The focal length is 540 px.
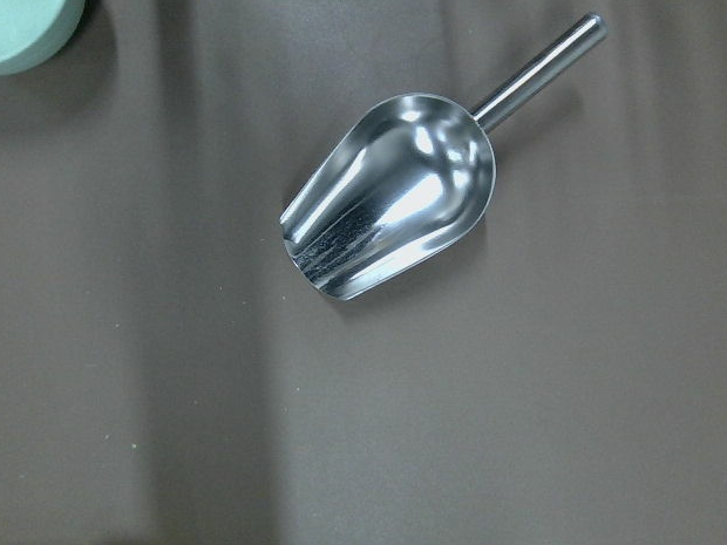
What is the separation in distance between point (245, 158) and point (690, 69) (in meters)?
0.312

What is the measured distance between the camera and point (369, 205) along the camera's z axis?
345 millimetres

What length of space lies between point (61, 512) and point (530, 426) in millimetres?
324

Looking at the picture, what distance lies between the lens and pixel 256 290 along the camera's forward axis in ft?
1.212

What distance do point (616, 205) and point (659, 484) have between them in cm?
19.3

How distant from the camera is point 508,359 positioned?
369mm

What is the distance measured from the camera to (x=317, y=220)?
1.148 ft

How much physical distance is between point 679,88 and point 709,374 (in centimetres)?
19.8

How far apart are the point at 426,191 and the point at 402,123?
0.045m

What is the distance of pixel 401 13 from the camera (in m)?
0.372

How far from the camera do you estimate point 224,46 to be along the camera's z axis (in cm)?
37.1

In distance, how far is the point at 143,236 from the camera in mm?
369

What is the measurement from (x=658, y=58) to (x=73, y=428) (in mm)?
474

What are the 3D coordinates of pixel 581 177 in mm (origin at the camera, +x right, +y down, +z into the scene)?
(149, -65, 371)

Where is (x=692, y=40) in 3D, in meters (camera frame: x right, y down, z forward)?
(0.227, -0.161, 0.372)

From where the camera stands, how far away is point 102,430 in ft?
1.207

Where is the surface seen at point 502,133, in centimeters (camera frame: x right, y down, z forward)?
(9.5, -9.6, 37.1)

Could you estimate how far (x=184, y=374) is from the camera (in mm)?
369
